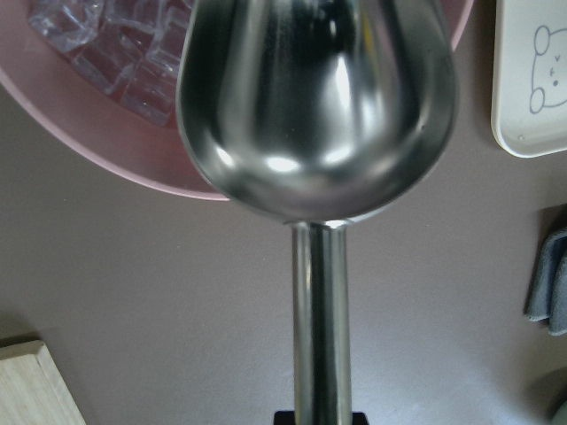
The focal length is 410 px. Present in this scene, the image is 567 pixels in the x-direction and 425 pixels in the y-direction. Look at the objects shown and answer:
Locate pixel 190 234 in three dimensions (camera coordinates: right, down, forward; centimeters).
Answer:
(-6.6, 1.6, 28.7)

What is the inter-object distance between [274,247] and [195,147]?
7.76 inches

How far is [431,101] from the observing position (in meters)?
0.11

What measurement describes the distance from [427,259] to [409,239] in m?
0.03

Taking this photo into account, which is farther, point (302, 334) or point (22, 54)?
point (22, 54)

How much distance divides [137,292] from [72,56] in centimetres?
16.9

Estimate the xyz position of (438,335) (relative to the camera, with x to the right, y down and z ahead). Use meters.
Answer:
(0.138, 0.111, 0.368)

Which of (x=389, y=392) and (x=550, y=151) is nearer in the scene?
(x=550, y=151)

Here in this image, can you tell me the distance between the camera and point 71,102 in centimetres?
18.3

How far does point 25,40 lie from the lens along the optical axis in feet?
0.56

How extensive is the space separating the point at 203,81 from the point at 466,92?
0.780ft

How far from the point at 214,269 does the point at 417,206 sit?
16.0 centimetres

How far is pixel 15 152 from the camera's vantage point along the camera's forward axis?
0.25 m

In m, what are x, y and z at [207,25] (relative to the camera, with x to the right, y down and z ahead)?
(-0.020, -0.048, 0.105)

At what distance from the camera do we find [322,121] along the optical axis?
9.8cm

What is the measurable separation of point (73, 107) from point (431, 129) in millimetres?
155

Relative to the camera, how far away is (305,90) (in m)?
0.10

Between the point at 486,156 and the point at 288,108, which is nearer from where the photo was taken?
the point at 288,108

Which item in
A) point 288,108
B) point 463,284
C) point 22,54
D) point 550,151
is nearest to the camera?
point 288,108

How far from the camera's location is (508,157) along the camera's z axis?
0.31 metres

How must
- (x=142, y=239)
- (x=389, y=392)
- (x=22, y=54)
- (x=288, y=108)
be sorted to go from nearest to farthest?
1. (x=288, y=108)
2. (x=22, y=54)
3. (x=142, y=239)
4. (x=389, y=392)

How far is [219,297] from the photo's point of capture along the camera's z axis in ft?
1.02

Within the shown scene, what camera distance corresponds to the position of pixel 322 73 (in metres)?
0.10
